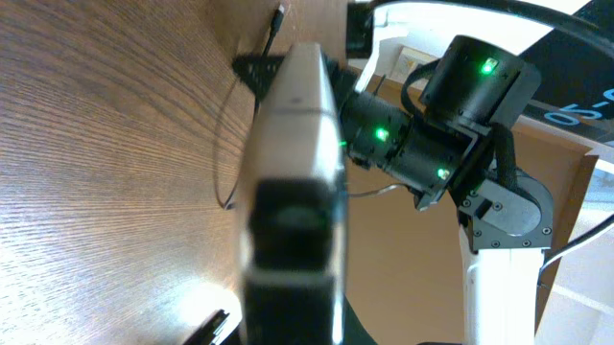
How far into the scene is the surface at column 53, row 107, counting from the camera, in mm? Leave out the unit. 134
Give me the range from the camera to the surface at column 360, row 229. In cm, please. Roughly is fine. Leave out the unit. 98
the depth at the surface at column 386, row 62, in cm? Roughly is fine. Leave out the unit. 91
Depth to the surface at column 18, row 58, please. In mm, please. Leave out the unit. 114
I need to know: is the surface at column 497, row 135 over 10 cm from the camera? yes
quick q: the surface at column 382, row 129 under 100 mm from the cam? no
